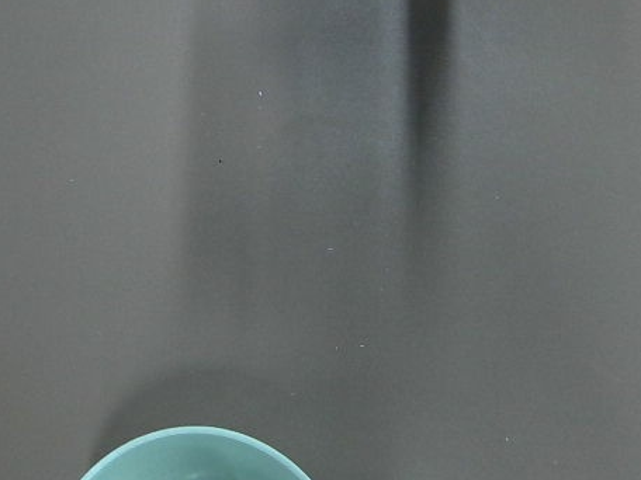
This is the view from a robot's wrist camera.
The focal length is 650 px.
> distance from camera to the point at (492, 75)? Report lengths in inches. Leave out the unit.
14.1
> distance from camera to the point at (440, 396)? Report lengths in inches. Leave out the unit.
12.9
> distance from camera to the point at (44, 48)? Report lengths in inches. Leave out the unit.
14.9
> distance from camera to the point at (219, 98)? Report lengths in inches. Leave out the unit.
14.4
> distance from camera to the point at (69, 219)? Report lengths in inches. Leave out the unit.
14.0
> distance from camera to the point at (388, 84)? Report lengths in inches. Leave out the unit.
14.2
